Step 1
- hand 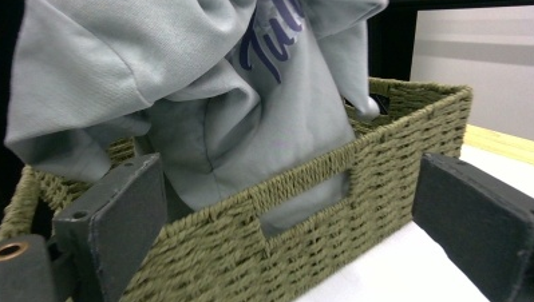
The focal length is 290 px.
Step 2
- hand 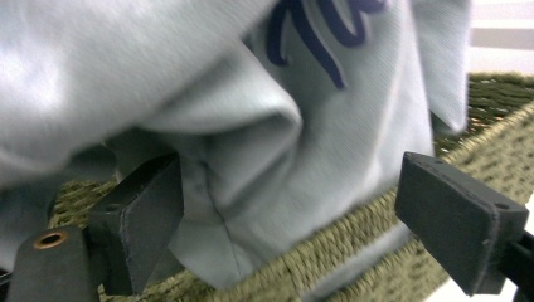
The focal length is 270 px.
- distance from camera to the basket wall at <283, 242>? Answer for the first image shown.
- 0.207 metres
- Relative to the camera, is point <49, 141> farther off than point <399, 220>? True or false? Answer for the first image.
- False
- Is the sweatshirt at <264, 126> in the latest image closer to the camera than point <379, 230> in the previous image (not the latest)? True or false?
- True
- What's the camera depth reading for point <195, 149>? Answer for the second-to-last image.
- 0.202 metres
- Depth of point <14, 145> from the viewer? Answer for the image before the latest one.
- 0.145 metres
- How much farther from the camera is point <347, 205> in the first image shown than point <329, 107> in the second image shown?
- 0.119 metres
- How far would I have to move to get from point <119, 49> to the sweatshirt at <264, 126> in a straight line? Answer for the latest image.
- 0.051 metres
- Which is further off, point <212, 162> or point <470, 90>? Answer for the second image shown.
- Point <470, 90>
